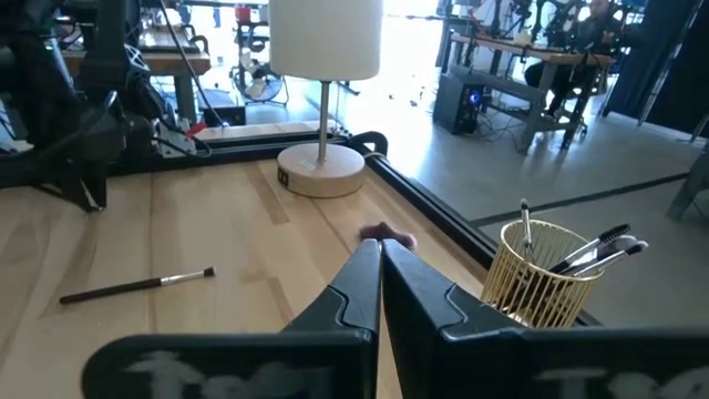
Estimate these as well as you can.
Q: please estimate depth for the spot at pixel (61, 145)
I need it in metres.
A: 0.386 meters
Q: Give me the range from the camera to the spot at pixel (480, 53). I need it in metres.
A: 3.648 meters
Q: Distance from the spot at pixel (548, 26) to the spot at pixel (134, 201), in metres?
A: 3.634 meters
